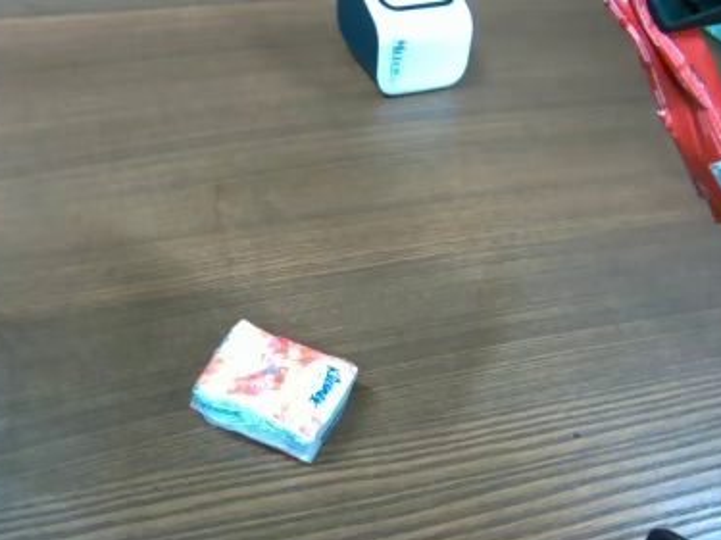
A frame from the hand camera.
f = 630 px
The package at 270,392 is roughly seven centimetres across.
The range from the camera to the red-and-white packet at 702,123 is twenty-four centimetres.
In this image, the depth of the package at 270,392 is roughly thirty-one centimetres.
